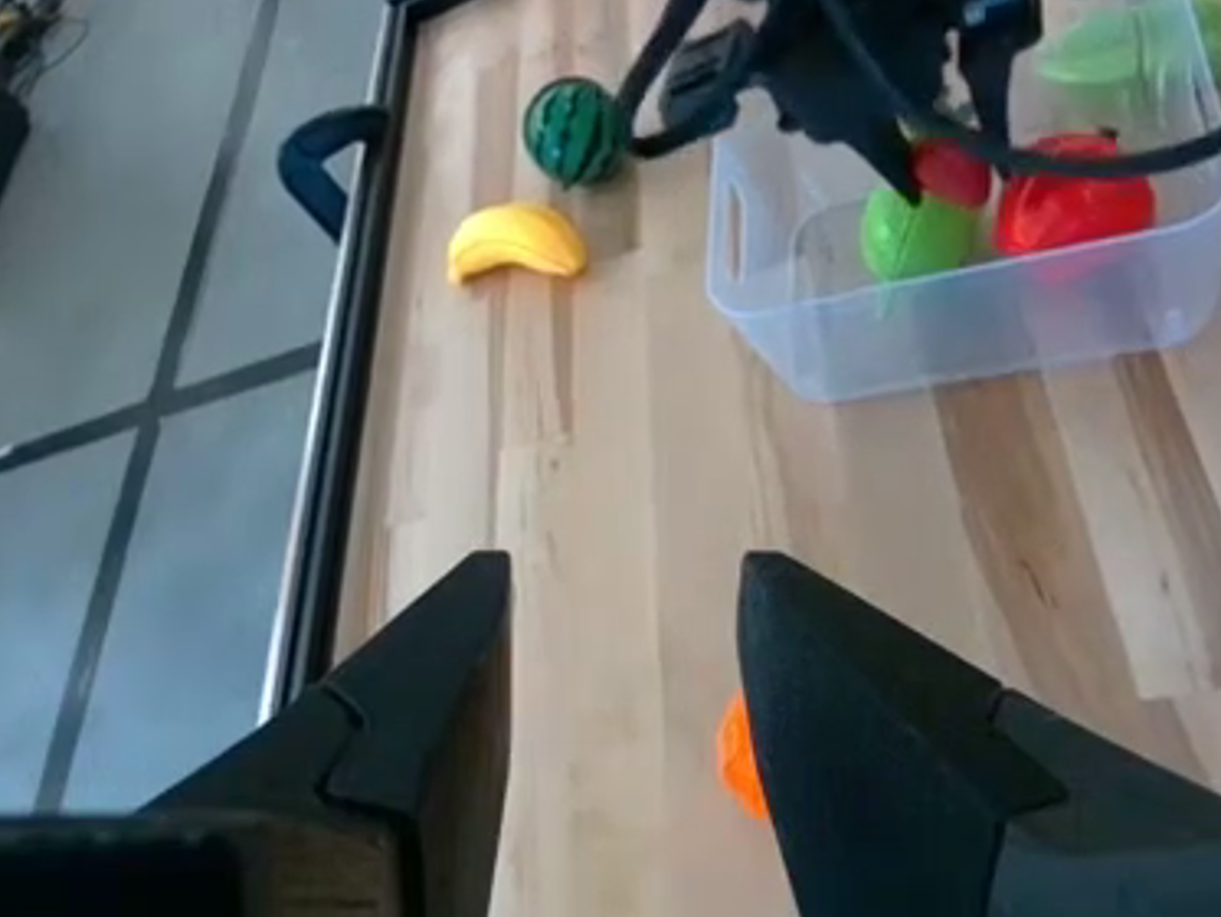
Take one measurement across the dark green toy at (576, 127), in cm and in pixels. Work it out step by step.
Actual span ≈ 6.0 cm
Edge pixels: (576, 80), (576, 185)
Span in the image = 185 - 80 = 105 px
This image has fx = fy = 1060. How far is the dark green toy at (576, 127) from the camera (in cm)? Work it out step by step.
Distance = focal length · actual span / span in the image = 1060 · 6.0 / 105 = 60.6 cm
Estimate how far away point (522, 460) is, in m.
0.565
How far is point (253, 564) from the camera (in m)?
1.913
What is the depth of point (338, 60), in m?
2.740
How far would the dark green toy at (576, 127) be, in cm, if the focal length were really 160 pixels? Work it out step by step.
Distance = focal length · actual span / span in the image = 160 · 6.0 / 105 = 9.1 cm
